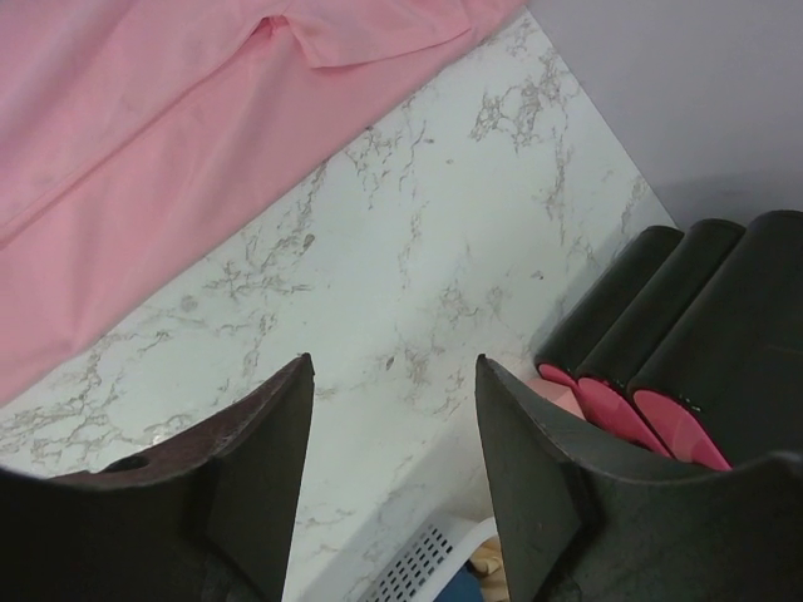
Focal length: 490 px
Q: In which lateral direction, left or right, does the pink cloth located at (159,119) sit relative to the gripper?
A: left
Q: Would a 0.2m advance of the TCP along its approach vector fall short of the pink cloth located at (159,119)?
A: yes
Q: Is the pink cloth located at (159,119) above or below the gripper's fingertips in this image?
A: above
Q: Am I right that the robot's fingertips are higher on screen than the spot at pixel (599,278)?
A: no
